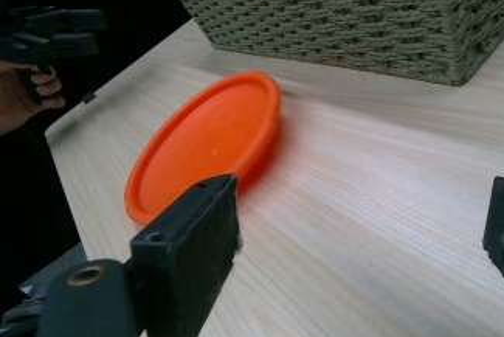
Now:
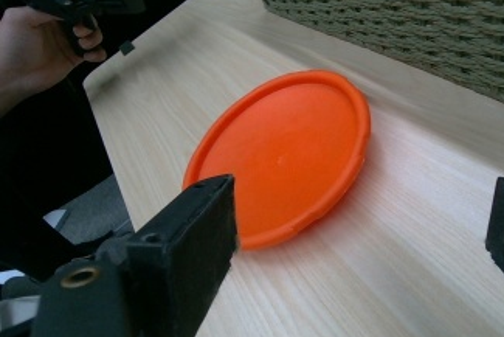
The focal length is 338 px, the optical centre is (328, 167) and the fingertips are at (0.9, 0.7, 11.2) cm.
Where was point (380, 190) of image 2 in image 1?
[295, 157]
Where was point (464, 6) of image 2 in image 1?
out of view
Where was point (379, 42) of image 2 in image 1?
[298, 50]
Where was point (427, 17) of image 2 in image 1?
[323, 15]
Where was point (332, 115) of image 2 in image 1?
[254, 105]
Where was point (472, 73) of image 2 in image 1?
[366, 55]
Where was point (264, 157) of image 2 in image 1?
[200, 153]
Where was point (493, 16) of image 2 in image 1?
out of view
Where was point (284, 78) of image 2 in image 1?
[214, 85]
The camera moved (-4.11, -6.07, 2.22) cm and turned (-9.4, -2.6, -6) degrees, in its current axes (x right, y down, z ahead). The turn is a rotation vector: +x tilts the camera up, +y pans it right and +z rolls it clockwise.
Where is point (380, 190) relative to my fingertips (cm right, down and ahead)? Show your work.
Same point in image 1: (295, 157)
Lens distortion: small
With the camera's turn undone = (295, 157) rotated by (9.4, 2.6, 6) degrees = (314, 98)
Disparity in y = 98 − 190 = -92 px
Pixels from centre = 98 − 167 = -69 px
Depth = (focal length × move down − pixels from centre × move ahead) / disparity = (338 × (-6.07) − (-69) × 2.22) / (-92) = (-2051.66 − (-153.18)) / (-92) = -1898.48 / (-92) = 20.6 cm
Right of the camera = (x − centre x) × depth / focal length = (380 − 328) × 20.6 / 338 = 3.2 cm
Down from the camera = (y − centre y) × depth / focal length = (190 − 167) × 20.6 / 338 = 1.4 cm
Offset = (right, down, depth) − fingertips = (3.2, 1.4, 20.6) − (0.9, 0.7, 11.2) = (2.3, 0.7, 9.4) cm
Between the fingers? no
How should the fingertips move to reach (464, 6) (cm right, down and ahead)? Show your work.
Same point in image 1: out of view, so can't triangulate
Depth ≈ 18.6 cm
Right of the camera = (x − centre x) × depth / focal length = (464 − 328) × 18.6 / 338 = 7.5 cm
Down from the camera = (y − centre y) × depth / focal length = (6 − 167) × 18.6 / 338 = -8.9 cm
Offset = (right, down, depth) − fingertips = (7.5, -8.9, 18.6) − (0.9, 0.7, 11.2) = (6.6, -9.6, 7.4) cm
Between the fingers? no
